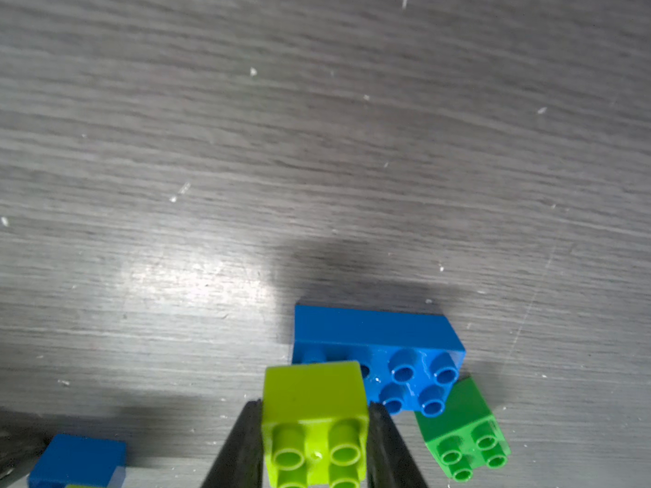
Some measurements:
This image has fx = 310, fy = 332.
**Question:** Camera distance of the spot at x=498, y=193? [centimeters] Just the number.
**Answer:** 10.8

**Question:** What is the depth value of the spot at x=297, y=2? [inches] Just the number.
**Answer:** 3.2

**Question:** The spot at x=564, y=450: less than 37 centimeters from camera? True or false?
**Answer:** True.

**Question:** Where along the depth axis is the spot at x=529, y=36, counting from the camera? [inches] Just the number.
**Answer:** 3.5

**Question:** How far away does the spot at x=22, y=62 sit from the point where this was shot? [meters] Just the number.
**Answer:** 0.083

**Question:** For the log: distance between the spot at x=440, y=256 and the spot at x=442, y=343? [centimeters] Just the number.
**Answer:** 3.0

